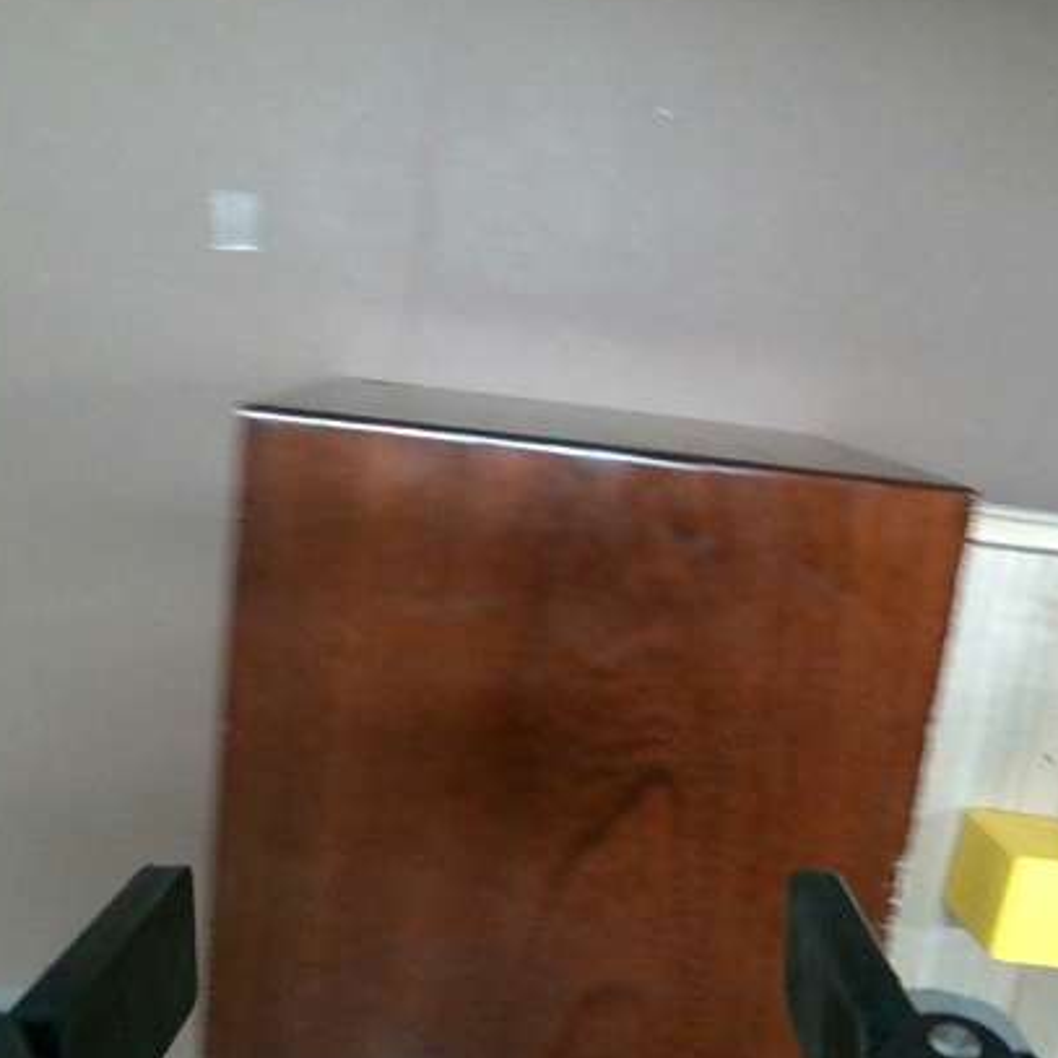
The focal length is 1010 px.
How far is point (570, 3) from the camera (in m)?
0.51
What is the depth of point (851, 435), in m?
0.56
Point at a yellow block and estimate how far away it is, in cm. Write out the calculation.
Position in the image: (1030, 890)
Edges: (1014, 963), (1049, 819)
Size in pixels = √((1049 − 1014)² + (963 − 819)²) = 148 px
True size ≈ 6.6 cm
Depth = focal length × true size / size in pixels = 1010 × 6.6 / 148 = 45.0 cm
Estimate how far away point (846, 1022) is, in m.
0.12
